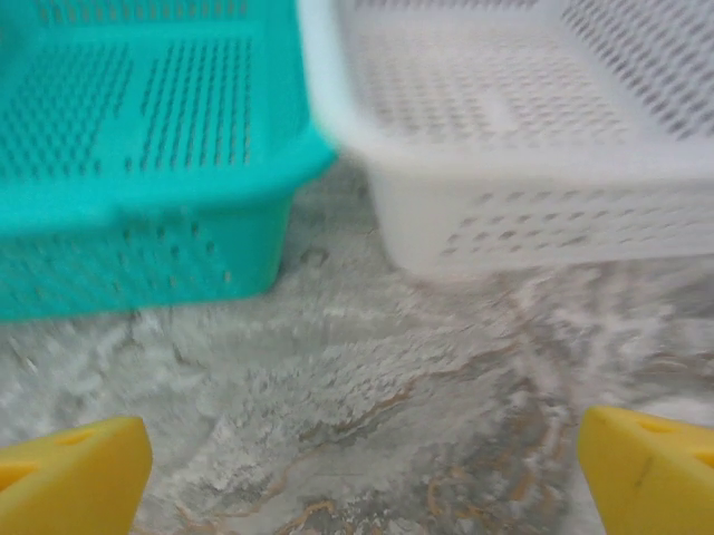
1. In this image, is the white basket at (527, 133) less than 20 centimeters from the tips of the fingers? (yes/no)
No.
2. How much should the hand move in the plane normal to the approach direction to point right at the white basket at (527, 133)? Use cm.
Right 11.4 centimeters, up 3.0 centimeters.
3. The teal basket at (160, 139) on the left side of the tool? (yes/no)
Yes.
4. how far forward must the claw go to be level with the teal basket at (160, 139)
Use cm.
About 22.3 centimeters.
